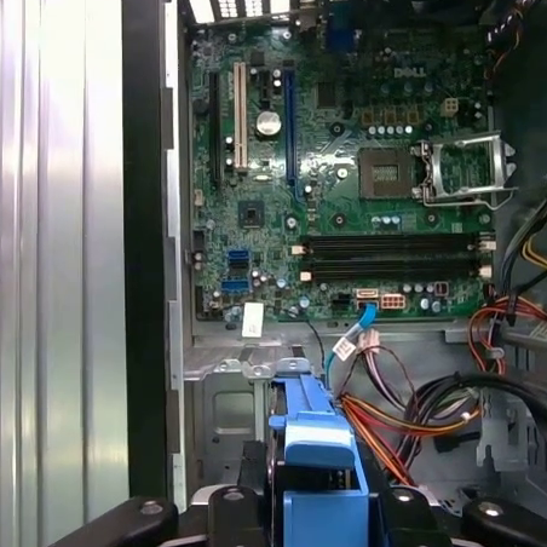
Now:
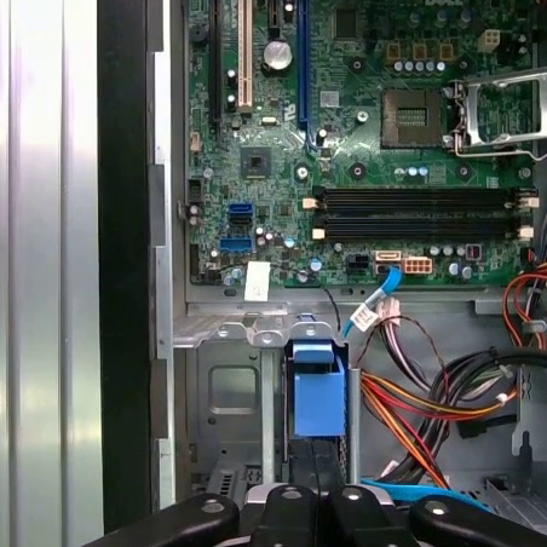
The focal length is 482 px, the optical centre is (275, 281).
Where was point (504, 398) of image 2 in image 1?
[467, 417]
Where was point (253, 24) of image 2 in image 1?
[247, 97]
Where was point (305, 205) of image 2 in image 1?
[294, 251]
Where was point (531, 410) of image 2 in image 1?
[492, 427]
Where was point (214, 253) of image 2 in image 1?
[216, 293]
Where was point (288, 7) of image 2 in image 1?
[277, 83]
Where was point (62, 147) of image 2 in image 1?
[83, 200]
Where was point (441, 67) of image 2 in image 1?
[408, 130]
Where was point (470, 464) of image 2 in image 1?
[446, 475]
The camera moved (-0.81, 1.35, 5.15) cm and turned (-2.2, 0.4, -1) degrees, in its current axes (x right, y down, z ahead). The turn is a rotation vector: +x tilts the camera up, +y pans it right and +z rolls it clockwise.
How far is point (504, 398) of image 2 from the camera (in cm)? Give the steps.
In image 1: (467, 417)
Lens distortion: small
Without the rotation = (467, 417) rotated by (2.2, -0.4, 1) degrees = (459, 400)
Disparity in x = 459 − 504 = -45 px
Pixels from centre = 459 − 275 = 184 px
Depth = (focal length × move right − pixels from centre × move ahead) ÷ disparity = (482 × (-0.81) − 184 × 5.15) ÷ (-45) = (-390.42 − 947.6) ÷ (-45) = -1338.02 ÷ (-45) = 29.7 cm
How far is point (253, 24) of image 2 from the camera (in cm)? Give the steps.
In image 1: (247, 97)
Lens distortion: small
Without the rotation = (247, 97) rotated by (2.2, -0.4, 1) degrees = (247, 75)
Disparity in y = 75 − 24 = 51 px
Pixels from centre = 75 − 281 = -206 px
Depth = (focal length × move down − pixels from centre × move ahead) ÷ disparity = (482 × 1.35 − (-206) × 5.15) ÷ 51 = (650.7 − (-1060.9)) ÷ 51 = 1711.6 ÷ 51 = 33.6 cm
